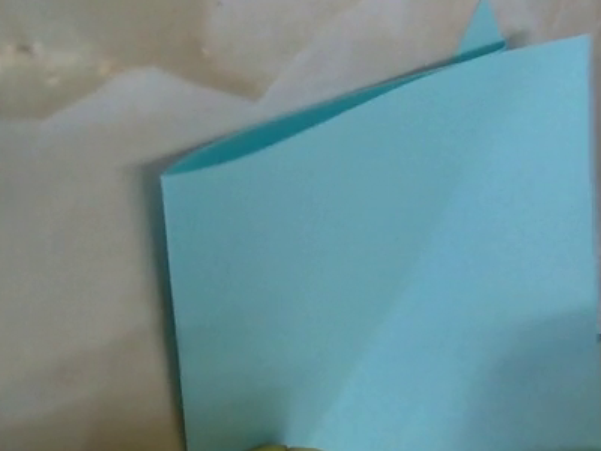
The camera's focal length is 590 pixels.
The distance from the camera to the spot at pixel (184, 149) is 6 centimeters.
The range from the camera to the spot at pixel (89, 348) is 6 centimeters.
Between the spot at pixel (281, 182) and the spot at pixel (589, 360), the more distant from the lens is the spot at pixel (589, 360).
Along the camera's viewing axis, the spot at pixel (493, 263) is 11 centimeters out.
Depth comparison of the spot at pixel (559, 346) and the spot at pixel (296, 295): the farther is the spot at pixel (559, 346).
